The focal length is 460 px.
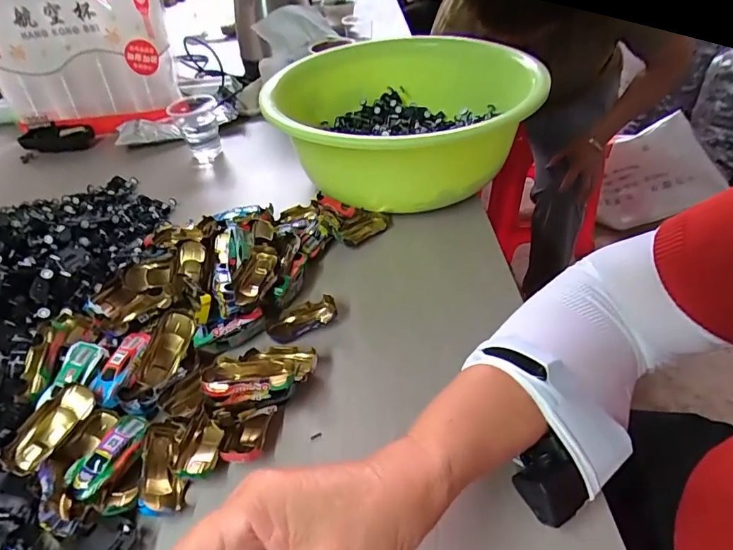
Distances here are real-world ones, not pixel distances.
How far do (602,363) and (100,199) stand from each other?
0.60 m

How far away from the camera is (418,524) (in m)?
0.21

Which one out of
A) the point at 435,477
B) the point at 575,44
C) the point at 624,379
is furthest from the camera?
the point at 575,44

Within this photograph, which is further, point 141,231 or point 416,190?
point 141,231

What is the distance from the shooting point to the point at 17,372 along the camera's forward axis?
0.36 m

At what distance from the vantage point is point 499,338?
304 millimetres

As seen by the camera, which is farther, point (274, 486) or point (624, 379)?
point (624, 379)

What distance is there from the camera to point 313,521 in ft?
0.64

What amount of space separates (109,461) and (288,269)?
20.5cm

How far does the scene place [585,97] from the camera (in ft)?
3.50

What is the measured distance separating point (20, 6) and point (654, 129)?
61.88 inches

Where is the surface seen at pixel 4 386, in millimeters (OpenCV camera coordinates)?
(-282, 87, 357)

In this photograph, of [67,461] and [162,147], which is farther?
[162,147]

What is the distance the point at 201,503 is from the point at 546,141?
1.08 meters

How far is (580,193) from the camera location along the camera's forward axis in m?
1.01

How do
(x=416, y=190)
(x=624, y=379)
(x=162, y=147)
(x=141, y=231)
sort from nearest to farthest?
(x=624, y=379), (x=416, y=190), (x=141, y=231), (x=162, y=147)

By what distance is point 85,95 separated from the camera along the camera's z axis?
768mm

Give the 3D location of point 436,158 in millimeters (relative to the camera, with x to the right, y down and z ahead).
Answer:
(65, -108, 424)

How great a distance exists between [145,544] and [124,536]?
0.061ft

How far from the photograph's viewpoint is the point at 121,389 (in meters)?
0.35

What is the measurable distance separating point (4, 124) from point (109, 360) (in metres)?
0.74

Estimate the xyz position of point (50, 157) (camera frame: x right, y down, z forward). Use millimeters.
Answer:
(-506, -188, 732)

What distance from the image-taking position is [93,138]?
29.07 inches
